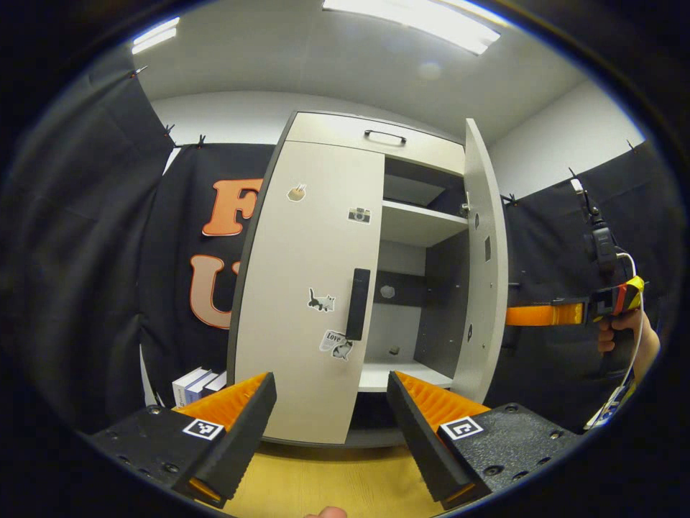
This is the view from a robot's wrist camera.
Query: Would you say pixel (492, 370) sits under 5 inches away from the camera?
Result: No.
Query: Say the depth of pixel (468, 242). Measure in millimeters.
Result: 508 millimeters.
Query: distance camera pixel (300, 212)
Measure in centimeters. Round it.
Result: 46 centimeters.
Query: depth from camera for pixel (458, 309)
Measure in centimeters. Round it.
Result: 52 centimeters.
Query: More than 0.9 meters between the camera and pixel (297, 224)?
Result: No.
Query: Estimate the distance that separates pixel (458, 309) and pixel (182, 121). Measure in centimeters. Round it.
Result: 245 centimeters.
